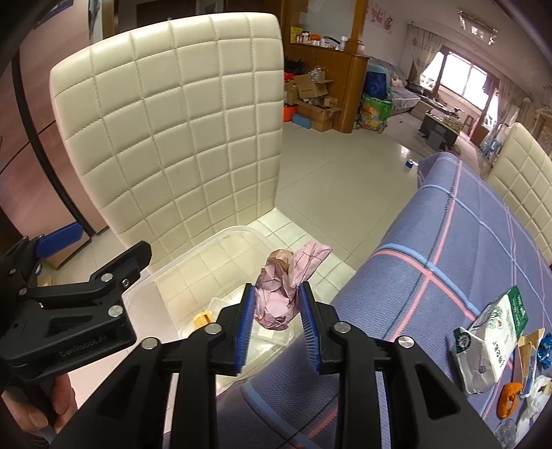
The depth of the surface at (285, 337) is 37 centimetres.
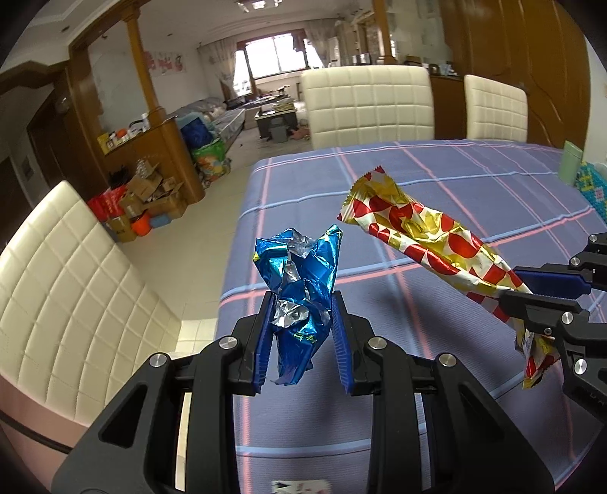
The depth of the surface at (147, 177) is 170 centimetres.
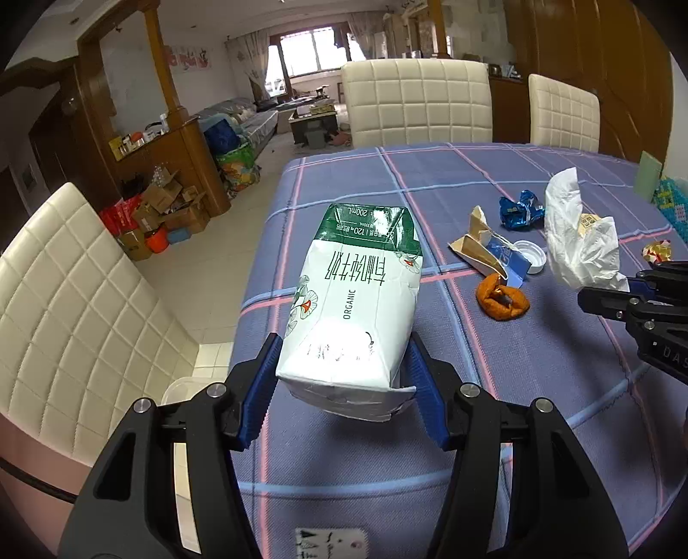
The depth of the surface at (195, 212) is 188 centimetres.
